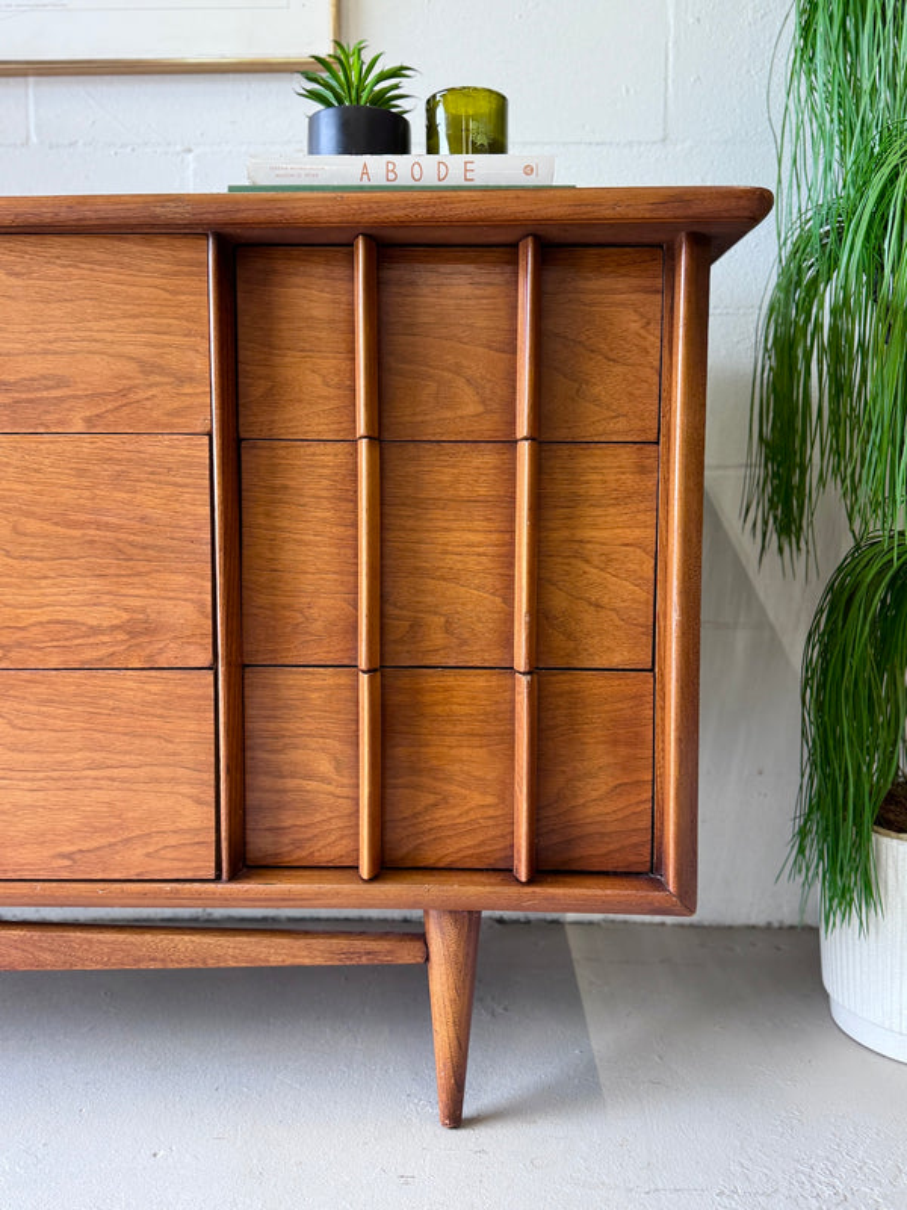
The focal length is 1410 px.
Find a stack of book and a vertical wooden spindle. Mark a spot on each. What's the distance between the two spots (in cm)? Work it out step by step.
Stack of book: at (399, 171), depth ≈ 132.2 cm
Vertical wooden spindle: at (528, 558), depth ≈ 131.1 cm
Difference in the image plane ≈ 38.3 cm
Depth difference = 132.2 - 131.1 = 1.1 cm
Straight-line distance = sqrt(difference in the image plane^2 + depth difference^2) = sqrt(38.3^2 + 1.1^2) = 38.3 cm
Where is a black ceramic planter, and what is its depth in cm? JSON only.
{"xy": [359, 132], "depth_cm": 136.5}
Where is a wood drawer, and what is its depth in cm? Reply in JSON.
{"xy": [451, 769], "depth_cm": 135.5}
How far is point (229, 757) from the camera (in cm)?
133.6
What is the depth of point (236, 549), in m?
1.336
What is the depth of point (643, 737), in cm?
134.9
